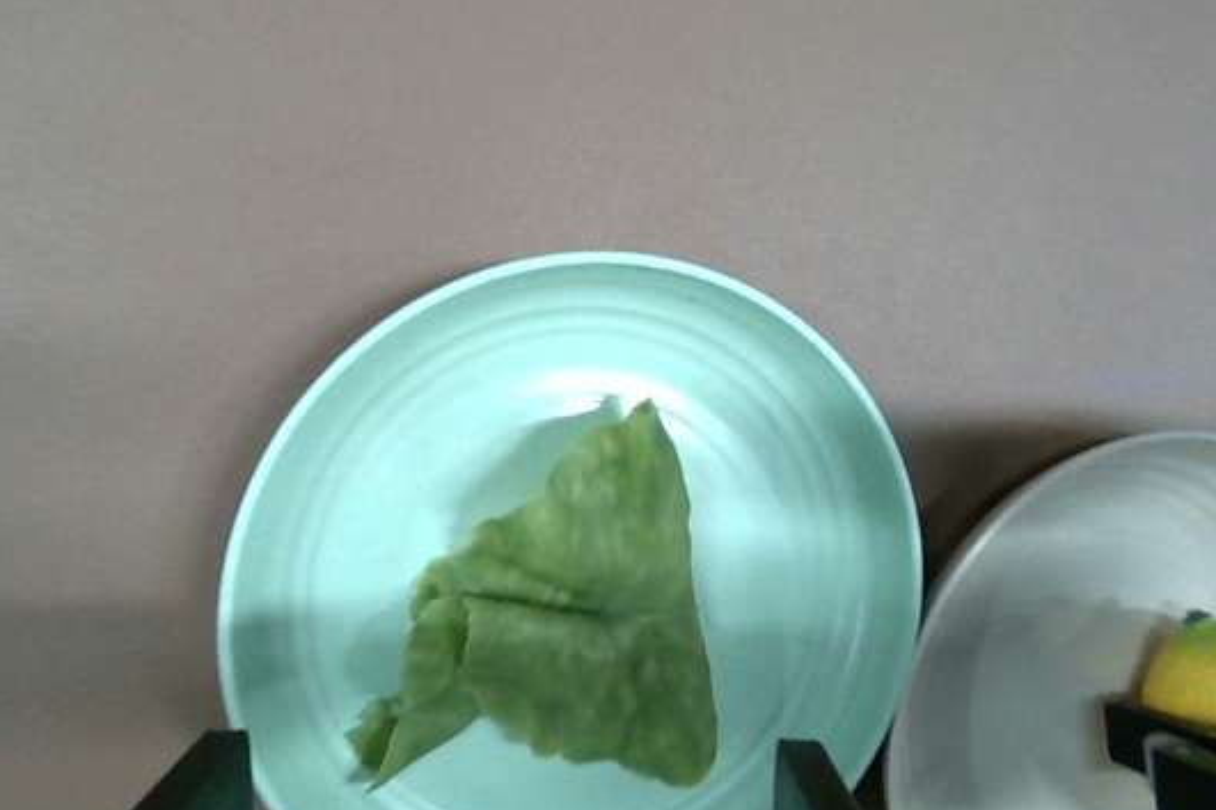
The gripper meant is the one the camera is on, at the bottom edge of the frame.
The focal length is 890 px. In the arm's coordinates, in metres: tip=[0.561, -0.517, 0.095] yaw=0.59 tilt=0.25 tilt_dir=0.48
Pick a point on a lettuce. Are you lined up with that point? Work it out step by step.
Lettuce: at (575, 618)
Going straight down, the gripper lands at: (462, 644)
Error right in the image ≈ 0.031 m
Error up in the image ≈ 0.005 m
Image right, in the arm's axes = (cos(yaw), sin(yaw)) = (cos(0.59), sin(0.59)) = (0.831, 0.556)
Image up, in the arm's axes = (-sin(yaw), cos(yaw)) = (-0.556, 0.831)
Move = error right * image right + error up * image up = 0.031 * (0.831, 0.556) + 0.005 * (-0.556, 0.831) = (0.023, 0.021) m
Target = tip + move = (0.561, -0.517) + (0.023, 0.021) = (0.584, -0.496) m
Length of the move = sqrt(0.023^2 + 0.021^2) = 0.031 m
Lined up (within 0.02 m)? 0.031 >= 0.02, so no
